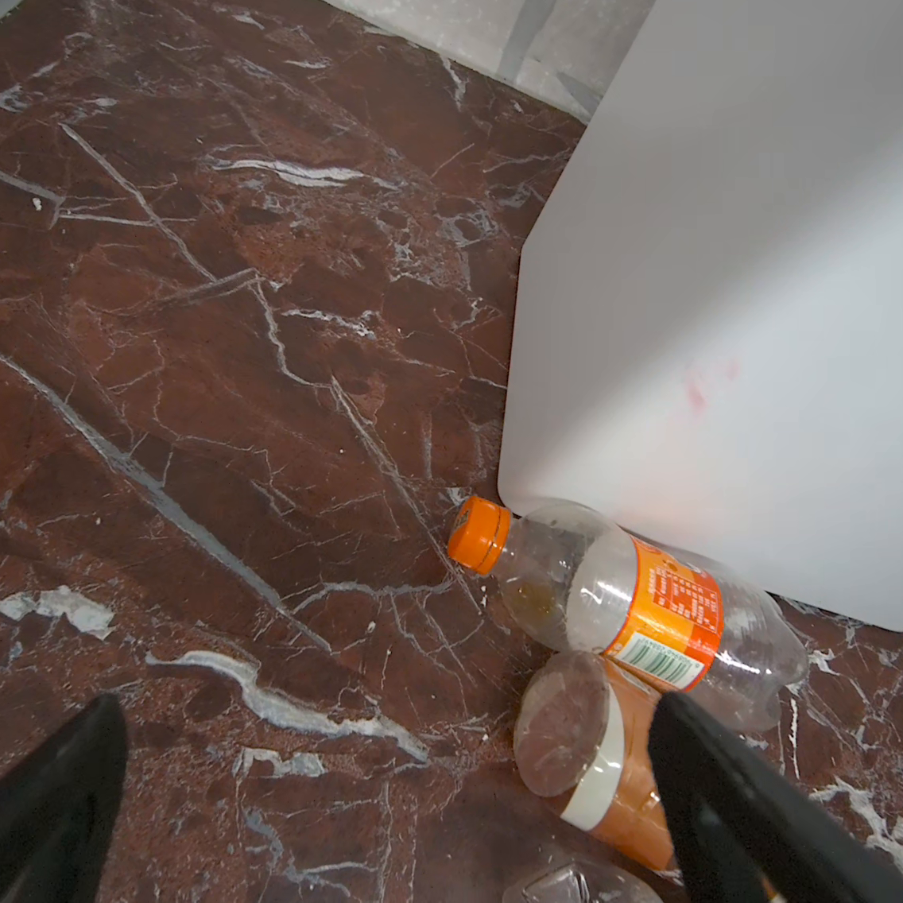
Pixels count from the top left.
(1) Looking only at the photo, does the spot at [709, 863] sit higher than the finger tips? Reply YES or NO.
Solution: NO
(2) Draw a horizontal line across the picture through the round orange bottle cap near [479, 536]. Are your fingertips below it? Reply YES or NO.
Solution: YES
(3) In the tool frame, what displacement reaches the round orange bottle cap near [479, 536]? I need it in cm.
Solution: right: 4.2 cm, then down: 5.9 cm, then forward: 12.7 cm
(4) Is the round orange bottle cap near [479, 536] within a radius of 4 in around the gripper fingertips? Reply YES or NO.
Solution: NO
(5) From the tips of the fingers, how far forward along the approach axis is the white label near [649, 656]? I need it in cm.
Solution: 9.8 cm
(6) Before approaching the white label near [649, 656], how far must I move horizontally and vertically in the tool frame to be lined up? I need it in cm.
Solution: right: 11.2 cm, then down: 9.6 cm
